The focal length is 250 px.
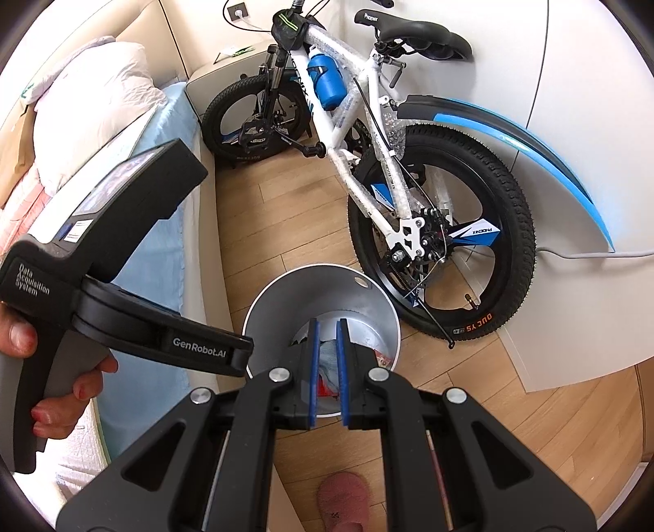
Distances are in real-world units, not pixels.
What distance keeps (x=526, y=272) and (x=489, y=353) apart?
1.065 ft

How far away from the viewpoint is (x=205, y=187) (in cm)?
67.2

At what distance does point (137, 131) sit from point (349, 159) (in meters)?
0.500

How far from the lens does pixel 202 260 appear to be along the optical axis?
1.599 feet

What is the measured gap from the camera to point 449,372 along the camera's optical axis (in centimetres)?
51.0

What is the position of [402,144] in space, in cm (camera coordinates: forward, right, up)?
(37.4, 12.6, 19.8)

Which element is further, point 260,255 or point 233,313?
point 260,255

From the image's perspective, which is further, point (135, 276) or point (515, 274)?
point (515, 274)

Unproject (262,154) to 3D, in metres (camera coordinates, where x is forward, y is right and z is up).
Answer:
(0.984, -0.276, 0.467)

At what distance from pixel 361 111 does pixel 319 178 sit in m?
0.443

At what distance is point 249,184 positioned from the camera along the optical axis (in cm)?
95.5

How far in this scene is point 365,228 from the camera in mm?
589

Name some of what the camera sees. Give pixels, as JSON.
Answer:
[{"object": "bin", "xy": [375, 315]}, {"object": "white wardrobe", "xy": [592, 122]}]

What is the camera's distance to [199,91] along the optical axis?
0.687m

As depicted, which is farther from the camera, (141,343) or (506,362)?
(506,362)

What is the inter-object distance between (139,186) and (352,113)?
19.80 inches

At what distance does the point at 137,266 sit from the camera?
258 millimetres

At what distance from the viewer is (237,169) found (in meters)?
1.023
